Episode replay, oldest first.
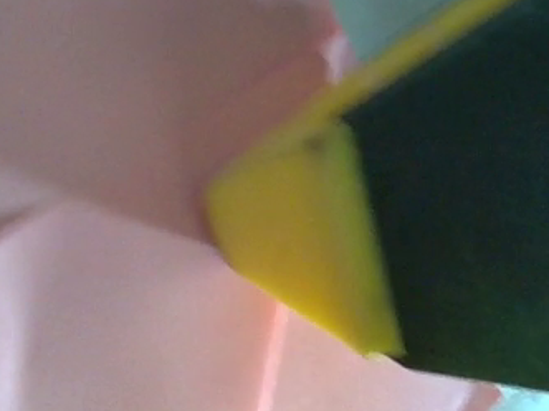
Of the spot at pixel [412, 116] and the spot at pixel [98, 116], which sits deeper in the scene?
The spot at pixel [98, 116]
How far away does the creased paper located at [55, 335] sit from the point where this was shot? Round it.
0.10 m
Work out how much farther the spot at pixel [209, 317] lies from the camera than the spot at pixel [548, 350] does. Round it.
0.03 m
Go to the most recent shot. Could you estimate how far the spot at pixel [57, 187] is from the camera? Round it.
0.10 m
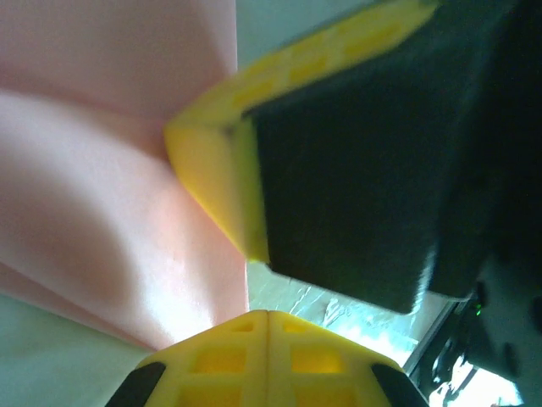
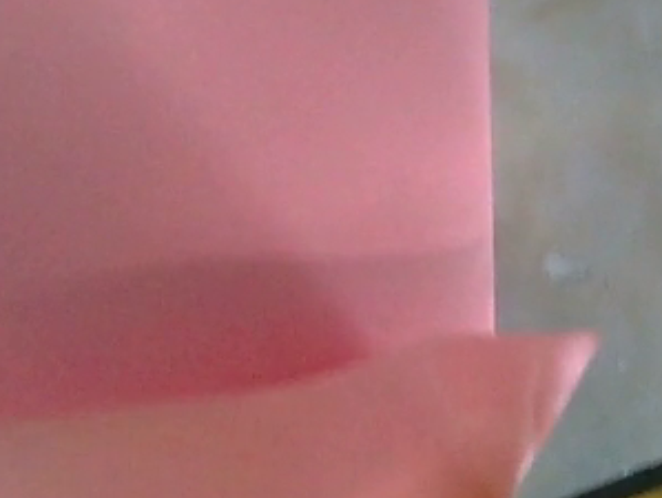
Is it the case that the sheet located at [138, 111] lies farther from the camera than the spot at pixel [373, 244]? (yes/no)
No
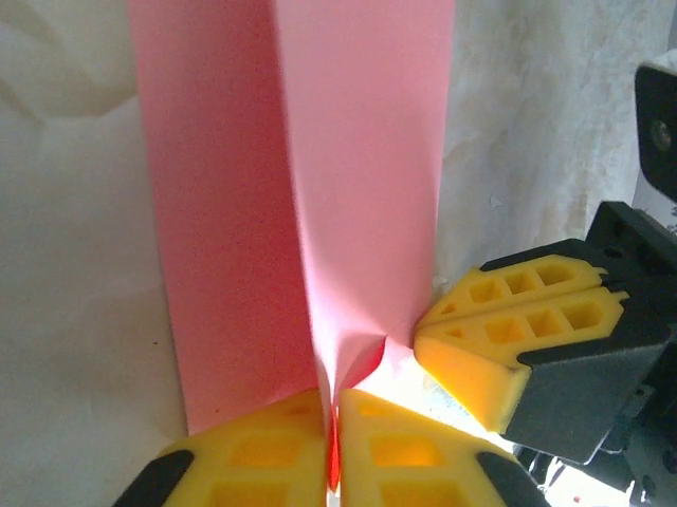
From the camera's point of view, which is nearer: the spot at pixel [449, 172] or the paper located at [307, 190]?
The paper located at [307, 190]
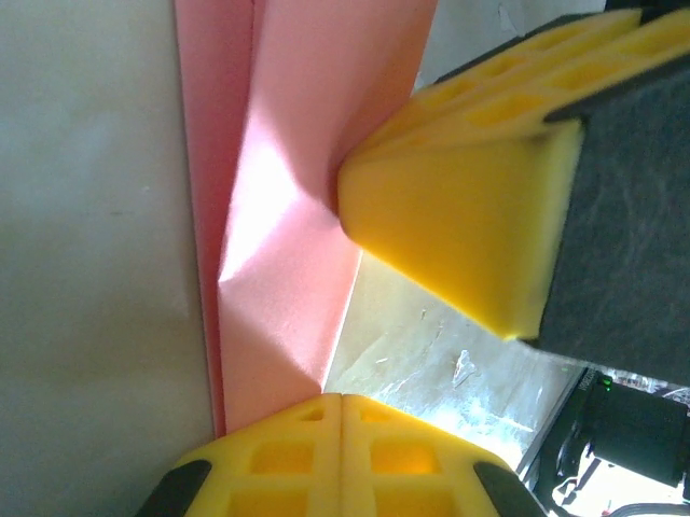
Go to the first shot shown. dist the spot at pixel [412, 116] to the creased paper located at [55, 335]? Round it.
0.06 m
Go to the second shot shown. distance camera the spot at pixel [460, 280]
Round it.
0.07 m
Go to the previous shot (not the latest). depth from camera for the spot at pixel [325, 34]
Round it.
0.09 m
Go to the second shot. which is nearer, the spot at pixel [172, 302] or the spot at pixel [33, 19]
The spot at pixel [33, 19]
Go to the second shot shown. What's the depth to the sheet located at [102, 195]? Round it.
0.08 m
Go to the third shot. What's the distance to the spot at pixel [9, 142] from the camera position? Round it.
0.10 m
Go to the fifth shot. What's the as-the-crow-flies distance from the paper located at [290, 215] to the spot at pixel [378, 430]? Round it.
0.04 m
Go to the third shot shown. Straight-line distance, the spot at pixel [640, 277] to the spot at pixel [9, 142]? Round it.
0.12 m
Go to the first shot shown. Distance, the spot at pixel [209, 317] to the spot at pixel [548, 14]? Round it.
0.07 m
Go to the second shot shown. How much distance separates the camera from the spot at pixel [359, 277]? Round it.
0.07 m
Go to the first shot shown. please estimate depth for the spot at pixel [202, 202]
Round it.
0.11 m
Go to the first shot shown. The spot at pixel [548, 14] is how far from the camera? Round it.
0.07 m
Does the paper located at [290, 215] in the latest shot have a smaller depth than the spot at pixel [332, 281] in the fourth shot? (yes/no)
Yes
